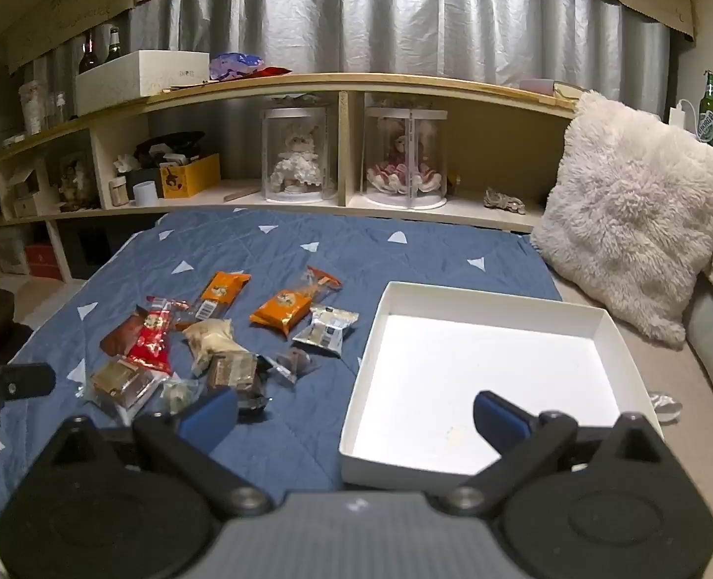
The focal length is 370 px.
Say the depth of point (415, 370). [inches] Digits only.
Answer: 16.5
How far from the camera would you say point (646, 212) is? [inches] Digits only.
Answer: 17.3
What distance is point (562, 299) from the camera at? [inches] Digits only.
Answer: 20.7
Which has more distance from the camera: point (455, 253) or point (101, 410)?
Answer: point (455, 253)
